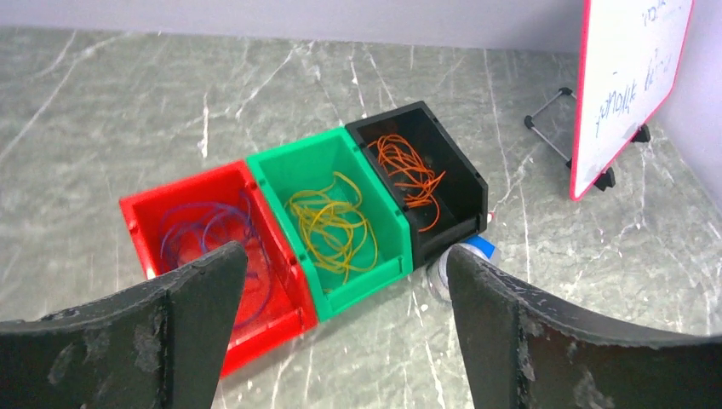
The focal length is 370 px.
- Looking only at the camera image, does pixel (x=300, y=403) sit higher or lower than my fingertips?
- Lower
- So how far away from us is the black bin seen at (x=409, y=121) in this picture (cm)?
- 48.3 centimetres
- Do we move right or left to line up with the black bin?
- Right
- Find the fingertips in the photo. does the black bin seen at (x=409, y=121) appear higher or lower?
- Higher
